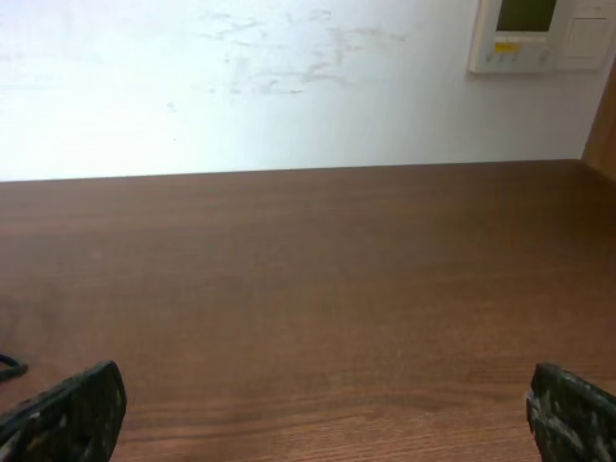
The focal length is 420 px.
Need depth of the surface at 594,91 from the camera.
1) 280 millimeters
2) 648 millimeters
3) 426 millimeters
2) 648 millimeters
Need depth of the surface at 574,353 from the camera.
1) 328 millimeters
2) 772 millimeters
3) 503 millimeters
1) 328 millimeters
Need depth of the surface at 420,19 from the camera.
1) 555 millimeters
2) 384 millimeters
1) 555 millimeters
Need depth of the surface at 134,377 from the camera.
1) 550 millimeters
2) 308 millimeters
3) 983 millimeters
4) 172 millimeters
2) 308 millimeters
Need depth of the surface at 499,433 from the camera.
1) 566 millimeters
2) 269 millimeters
2) 269 millimeters
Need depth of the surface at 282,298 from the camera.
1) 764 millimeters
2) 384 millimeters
2) 384 millimeters
